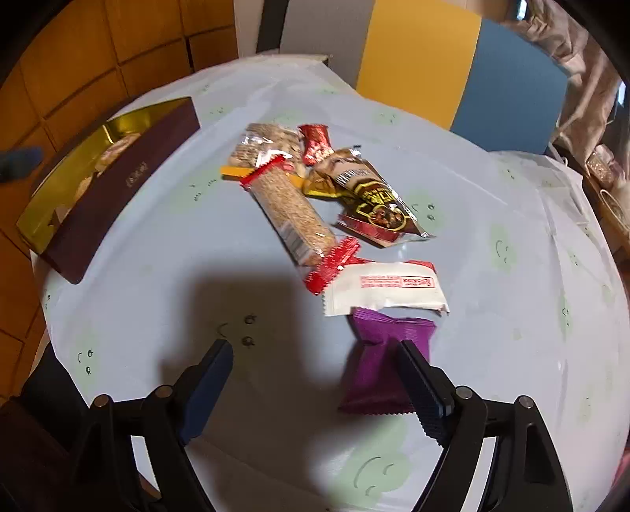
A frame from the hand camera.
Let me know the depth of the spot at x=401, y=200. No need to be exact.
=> Roughly 20 centimetres.
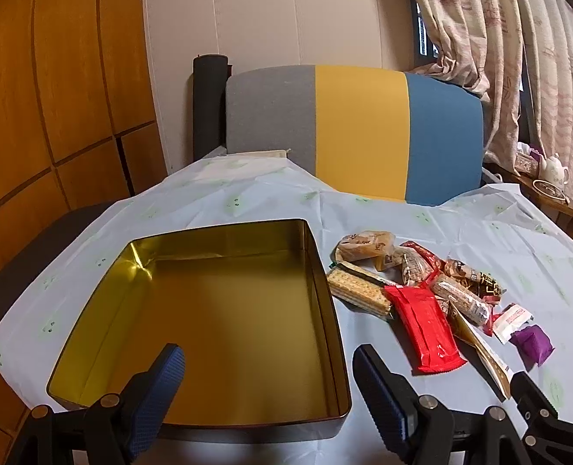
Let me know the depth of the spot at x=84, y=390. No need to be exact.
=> Roughly 19 centimetres.
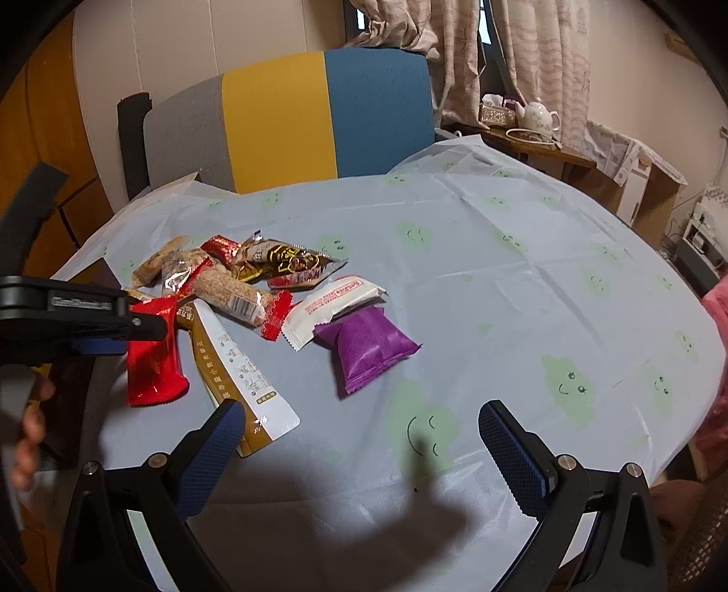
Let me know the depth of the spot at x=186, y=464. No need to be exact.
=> Roughly 6 centimetres.
